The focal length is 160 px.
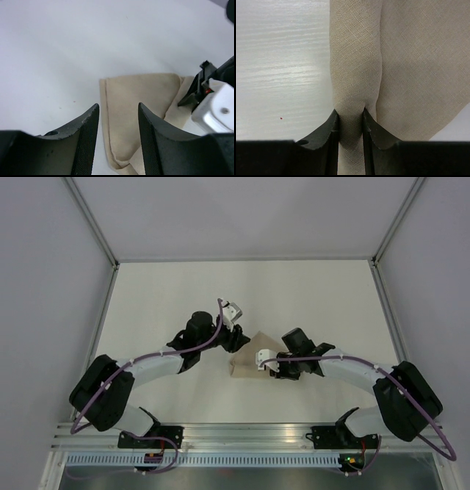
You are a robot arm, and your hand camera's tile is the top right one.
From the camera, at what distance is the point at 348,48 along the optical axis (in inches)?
4.76

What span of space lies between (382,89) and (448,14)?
9.0cm

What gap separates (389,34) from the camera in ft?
0.473

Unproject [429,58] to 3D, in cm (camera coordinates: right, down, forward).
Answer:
(7.5, -2.8, 15.2)

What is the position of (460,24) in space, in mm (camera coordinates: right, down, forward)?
(101, -59, 145)

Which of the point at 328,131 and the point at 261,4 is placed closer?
the point at 328,131

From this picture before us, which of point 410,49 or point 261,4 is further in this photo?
point 410,49

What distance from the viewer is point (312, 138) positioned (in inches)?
3.28

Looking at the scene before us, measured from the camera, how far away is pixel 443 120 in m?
0.173

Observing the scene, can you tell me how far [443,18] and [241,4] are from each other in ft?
0.565

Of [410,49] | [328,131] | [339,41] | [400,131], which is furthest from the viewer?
[400,131]

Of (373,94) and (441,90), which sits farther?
(441,90)

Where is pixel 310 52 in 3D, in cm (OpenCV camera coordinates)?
(-3.8, -3.1, 13.8)

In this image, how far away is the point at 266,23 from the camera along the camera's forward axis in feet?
0.420

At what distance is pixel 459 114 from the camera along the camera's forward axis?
172mm

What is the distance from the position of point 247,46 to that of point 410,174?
15.2 centimetres

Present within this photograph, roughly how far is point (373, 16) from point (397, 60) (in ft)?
0.164

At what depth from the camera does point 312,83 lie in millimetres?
147

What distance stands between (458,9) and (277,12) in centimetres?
15.8

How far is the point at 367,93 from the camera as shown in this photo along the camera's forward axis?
0.419 ft

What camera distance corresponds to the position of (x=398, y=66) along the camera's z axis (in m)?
0.153

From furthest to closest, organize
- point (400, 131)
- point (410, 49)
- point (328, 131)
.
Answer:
point (400, 131), point (410, 49), point (328, 131)

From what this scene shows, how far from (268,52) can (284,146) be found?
0.406ft
